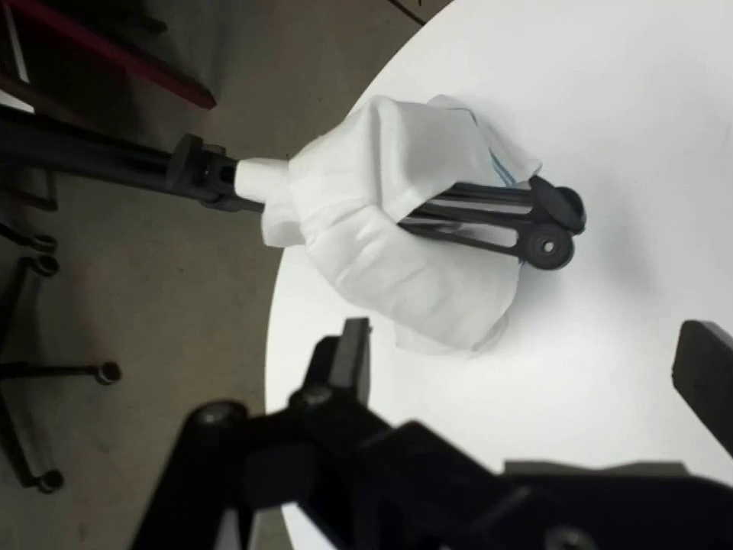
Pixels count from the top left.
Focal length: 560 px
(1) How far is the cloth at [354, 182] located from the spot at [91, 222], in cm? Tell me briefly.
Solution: Around 164.2 cm, point to point.
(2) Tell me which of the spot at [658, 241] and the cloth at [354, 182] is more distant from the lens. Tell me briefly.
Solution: The spot at [658, 241] is deeper.
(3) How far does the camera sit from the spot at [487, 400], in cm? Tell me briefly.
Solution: Somewhere near 55.7 cm.
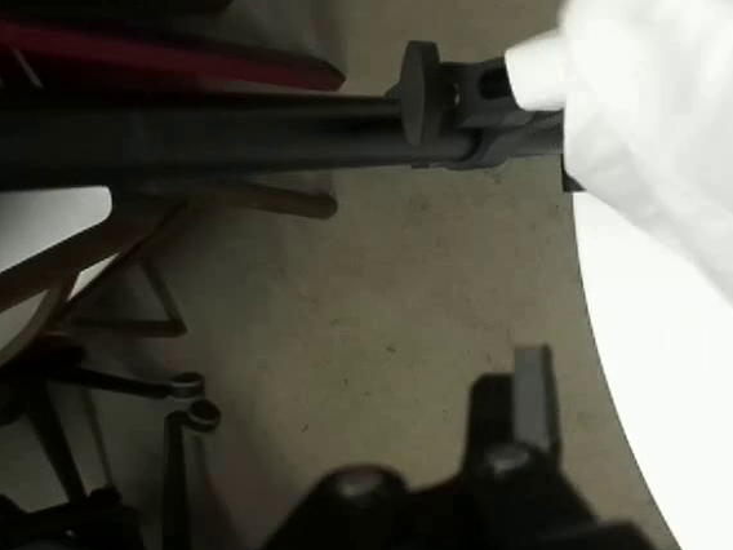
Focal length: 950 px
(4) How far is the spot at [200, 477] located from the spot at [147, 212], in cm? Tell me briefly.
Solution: Around 79.1 cm, point to point.
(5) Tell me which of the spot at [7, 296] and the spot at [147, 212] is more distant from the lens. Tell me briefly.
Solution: The spot at [147, 212] is deeper.
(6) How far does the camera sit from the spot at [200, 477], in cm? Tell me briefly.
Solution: Somewhere near 202.2 cm.
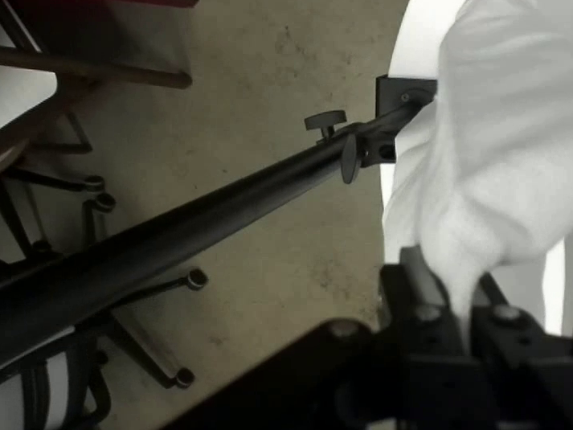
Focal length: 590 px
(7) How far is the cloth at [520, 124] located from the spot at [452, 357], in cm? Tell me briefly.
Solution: Around 8.9 cm, point to point.
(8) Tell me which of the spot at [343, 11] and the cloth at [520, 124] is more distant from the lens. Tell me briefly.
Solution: The spot at [343, 11] is deeper.
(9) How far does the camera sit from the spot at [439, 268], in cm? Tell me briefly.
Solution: Somewhere near 15.3 cm.
